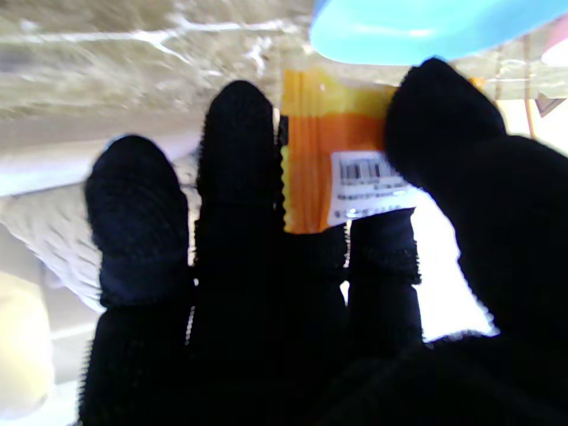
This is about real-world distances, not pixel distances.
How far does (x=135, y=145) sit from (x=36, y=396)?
338 mm

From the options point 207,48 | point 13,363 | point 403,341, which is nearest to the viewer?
point 403,341

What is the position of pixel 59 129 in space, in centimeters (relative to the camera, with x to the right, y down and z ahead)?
(-22.7, -8.5, 32.5)

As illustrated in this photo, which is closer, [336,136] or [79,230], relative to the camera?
[336,136]

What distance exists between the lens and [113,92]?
0.931 ft

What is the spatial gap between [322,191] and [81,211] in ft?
1.09

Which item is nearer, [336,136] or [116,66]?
[336,136]

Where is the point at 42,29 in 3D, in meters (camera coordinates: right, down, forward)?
(-0.138, -0.105, 0.182)

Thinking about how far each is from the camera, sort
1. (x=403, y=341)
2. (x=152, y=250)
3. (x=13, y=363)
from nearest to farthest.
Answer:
1. (x=152, y=250)
2. (x=403, y=341)
3. (x=13, y=363)

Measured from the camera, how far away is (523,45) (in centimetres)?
25.7

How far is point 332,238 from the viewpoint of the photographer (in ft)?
0.32

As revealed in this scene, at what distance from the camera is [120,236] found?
0.07m

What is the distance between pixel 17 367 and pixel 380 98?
375mm

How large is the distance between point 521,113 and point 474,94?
23.89 inches

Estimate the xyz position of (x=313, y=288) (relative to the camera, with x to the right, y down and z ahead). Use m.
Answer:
(0.009, 0.022, 0.096)

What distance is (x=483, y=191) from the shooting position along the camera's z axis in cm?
5.4

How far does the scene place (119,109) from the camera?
32.9 centimetres

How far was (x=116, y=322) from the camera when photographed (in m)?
0.08

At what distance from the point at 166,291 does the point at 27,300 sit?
317mm

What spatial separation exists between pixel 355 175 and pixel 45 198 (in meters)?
0.36

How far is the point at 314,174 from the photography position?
8.5 centimetres

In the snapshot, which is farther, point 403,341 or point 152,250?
point 403,341

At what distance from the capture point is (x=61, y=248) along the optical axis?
325mm
